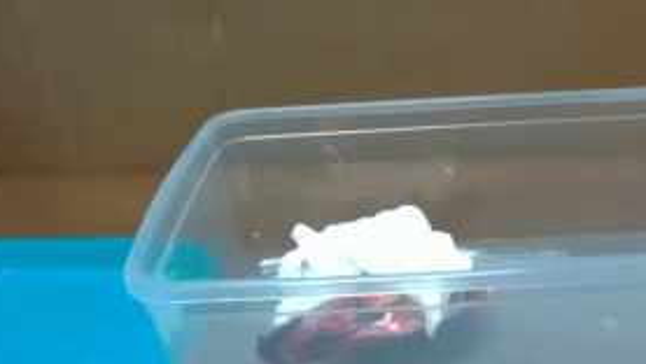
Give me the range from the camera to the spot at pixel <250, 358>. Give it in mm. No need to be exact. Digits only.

306

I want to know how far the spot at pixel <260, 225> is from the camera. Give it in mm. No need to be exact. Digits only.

464

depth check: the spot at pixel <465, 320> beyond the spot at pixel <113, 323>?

no

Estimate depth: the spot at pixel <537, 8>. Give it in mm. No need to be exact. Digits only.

560

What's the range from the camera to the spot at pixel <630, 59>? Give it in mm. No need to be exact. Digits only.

567

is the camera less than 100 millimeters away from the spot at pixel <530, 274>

no

